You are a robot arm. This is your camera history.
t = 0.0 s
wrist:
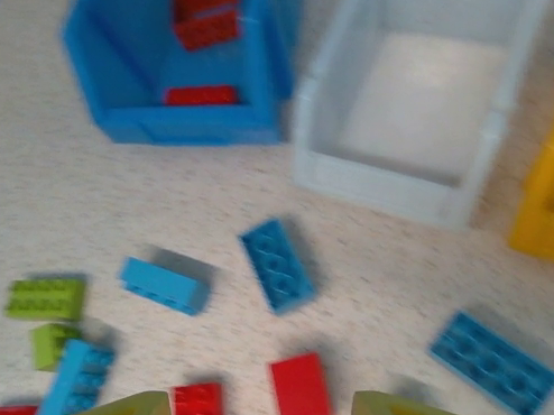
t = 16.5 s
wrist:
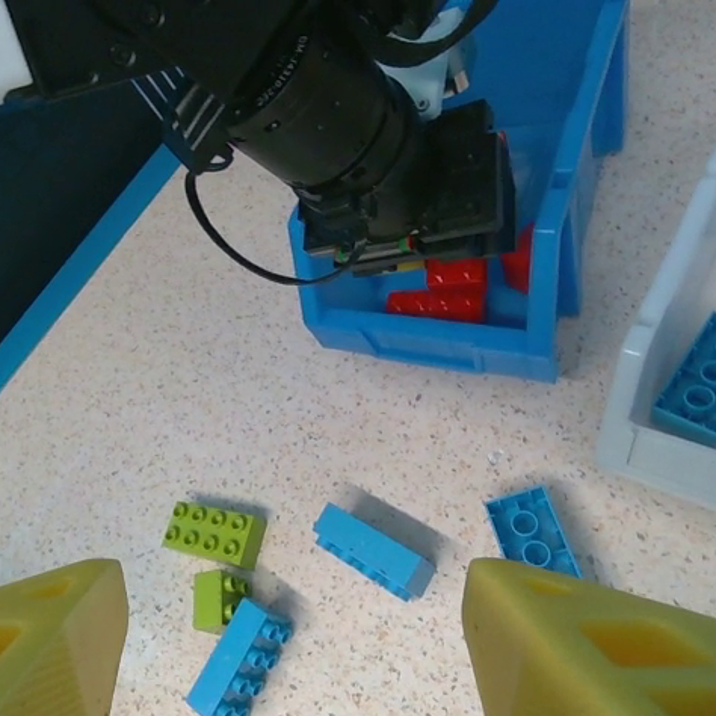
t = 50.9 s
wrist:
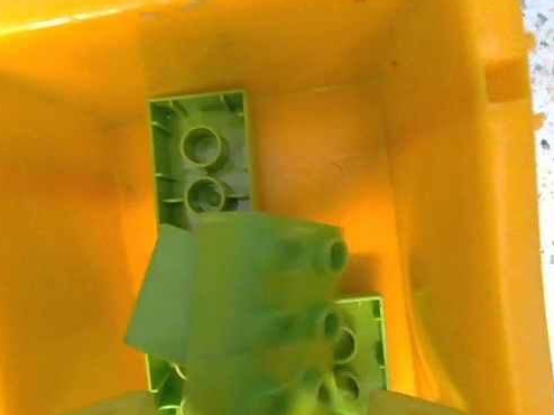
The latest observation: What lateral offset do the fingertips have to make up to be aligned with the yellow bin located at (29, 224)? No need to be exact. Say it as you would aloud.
Fifty-seven millimetres left
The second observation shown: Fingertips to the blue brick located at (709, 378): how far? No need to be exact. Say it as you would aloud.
Three hundred two millimetres
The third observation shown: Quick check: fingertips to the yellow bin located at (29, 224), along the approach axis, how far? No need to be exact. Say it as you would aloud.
Thirty millimetres
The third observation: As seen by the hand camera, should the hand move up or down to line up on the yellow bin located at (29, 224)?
Up
